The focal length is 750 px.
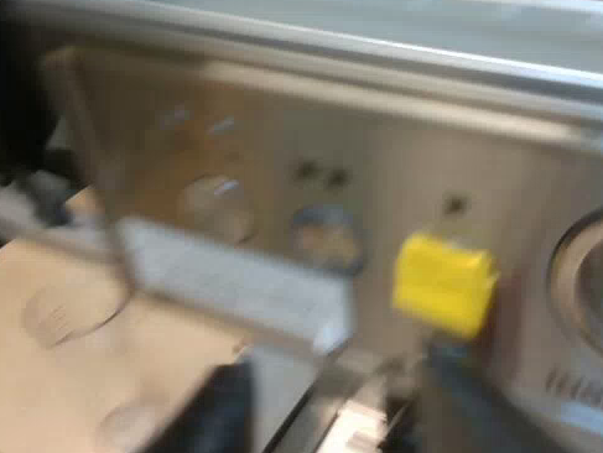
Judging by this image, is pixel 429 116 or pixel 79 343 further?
pixel 79 343

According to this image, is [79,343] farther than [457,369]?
Yes

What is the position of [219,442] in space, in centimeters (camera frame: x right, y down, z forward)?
(-1.1, 2.9, 10.2)

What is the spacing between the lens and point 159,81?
0.580 feet

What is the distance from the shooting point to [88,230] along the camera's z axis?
65.1 centimetres

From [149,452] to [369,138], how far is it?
0.084 metres

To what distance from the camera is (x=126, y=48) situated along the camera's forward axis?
17.6 cm

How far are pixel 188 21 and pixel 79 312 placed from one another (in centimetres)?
45.3

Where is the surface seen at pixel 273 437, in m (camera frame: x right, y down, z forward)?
(-0.015, 0.115, 0.412)

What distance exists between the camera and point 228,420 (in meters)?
0.108

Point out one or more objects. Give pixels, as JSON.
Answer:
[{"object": "yellow button", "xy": [445, 285]}]

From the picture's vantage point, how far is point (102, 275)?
2.015 feet

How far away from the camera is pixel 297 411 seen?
42.8 centimetres

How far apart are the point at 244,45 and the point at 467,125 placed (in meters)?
0.050

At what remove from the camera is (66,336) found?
563mm

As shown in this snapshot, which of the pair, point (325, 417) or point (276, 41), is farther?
point (325, 417)

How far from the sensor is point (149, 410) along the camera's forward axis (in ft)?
1.606

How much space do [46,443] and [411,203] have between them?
15.61 inches
